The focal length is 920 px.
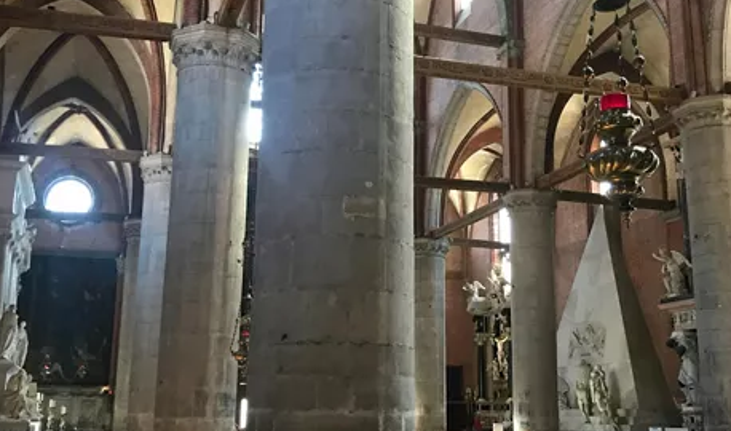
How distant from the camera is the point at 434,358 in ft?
79.1

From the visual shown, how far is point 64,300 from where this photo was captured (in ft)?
122

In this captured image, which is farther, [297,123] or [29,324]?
[29,324]

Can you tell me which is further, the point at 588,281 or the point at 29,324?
the point at 29,324

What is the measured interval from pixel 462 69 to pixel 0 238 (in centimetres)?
1302

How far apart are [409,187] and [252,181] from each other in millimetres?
24232

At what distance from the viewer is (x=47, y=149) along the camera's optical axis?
1929 centimetres

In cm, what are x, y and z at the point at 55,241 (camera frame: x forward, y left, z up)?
(3774, 1271, -107)

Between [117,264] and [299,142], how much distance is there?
3352 centimetres

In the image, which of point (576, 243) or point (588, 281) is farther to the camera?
point (576, 243)

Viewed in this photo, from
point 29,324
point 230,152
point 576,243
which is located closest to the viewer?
point 230,152

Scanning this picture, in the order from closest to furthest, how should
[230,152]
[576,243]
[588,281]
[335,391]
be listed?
[335,391] → [230,152] → [588,281] → [576,243]

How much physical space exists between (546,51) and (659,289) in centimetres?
831

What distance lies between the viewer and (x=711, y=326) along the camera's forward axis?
41.4ft

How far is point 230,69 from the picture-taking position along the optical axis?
12.3m

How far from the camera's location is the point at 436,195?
1039 inches

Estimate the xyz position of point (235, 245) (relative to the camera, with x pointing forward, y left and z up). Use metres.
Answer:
(11.61, 1.64, -0.37)

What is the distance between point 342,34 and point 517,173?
1457 centimetres

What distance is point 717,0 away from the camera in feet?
45.2

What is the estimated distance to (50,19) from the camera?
13708 millimetres

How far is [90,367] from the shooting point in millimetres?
36734

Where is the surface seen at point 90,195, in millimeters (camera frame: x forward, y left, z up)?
(38692, 11581, 849)

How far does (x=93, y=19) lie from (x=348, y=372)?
1043cm
